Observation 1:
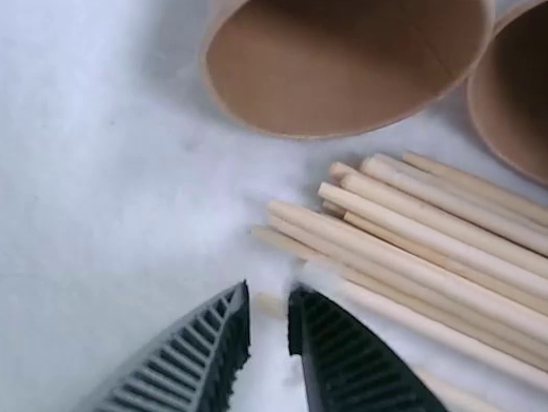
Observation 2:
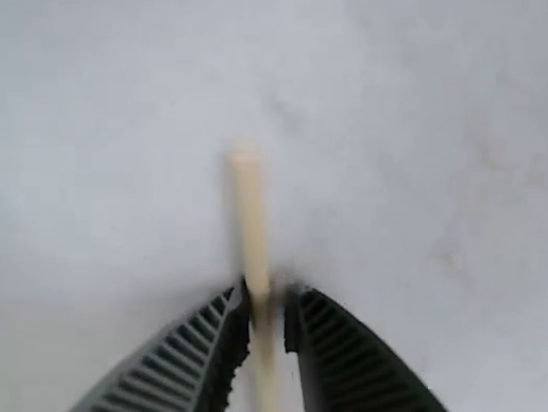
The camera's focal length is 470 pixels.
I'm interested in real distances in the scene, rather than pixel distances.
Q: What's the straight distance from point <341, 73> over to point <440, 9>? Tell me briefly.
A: They're about 0.9 inches apart.
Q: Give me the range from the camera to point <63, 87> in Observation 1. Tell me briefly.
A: Estimated at 6.3 inches.
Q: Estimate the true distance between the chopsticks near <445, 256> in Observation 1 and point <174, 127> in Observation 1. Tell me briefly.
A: roughly 3.7 inches
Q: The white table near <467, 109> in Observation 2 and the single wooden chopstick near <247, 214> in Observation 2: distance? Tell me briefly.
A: Estimated: 2.3 inches.
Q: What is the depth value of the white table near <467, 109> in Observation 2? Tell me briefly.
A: Looks like 4.4 inches.
